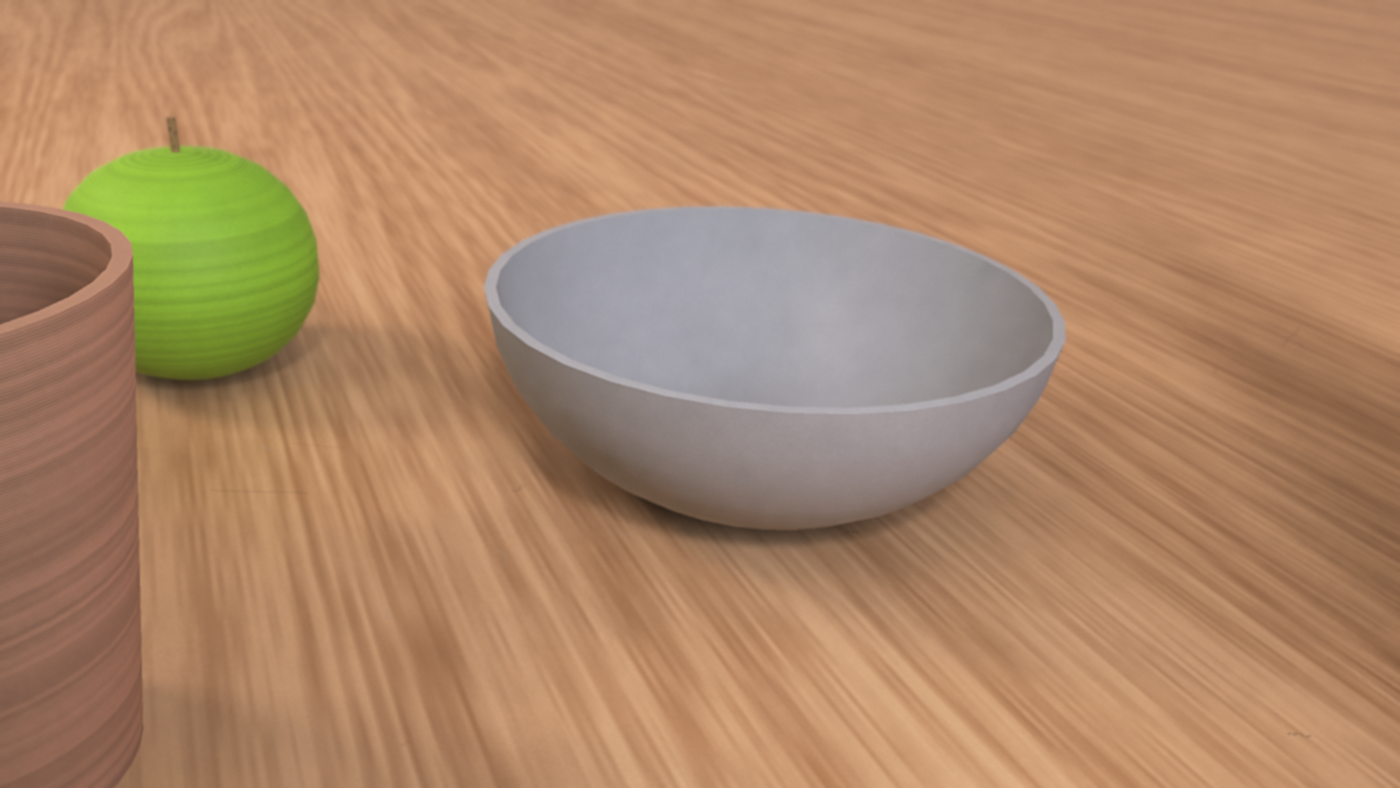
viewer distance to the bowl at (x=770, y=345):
15 inches.
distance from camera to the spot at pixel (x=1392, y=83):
43 inches.
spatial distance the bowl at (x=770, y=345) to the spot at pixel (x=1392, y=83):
40 inches.
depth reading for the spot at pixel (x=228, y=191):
13 inches.
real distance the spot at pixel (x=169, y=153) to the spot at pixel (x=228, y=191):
1 inch.
